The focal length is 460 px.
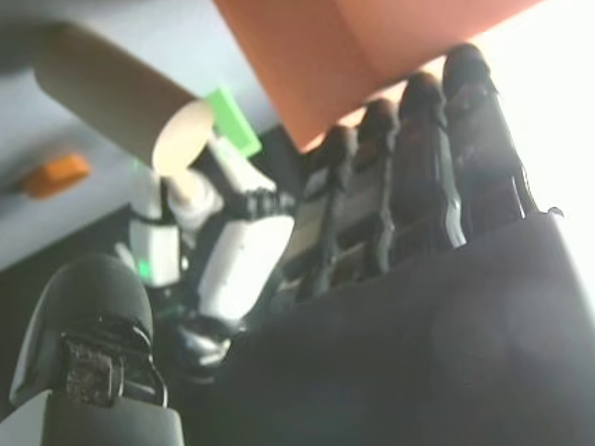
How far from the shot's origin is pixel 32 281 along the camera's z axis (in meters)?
0.882

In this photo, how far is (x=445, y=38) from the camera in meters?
0.176

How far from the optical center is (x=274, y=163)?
39.38 inches

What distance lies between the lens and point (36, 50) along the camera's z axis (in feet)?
0.775
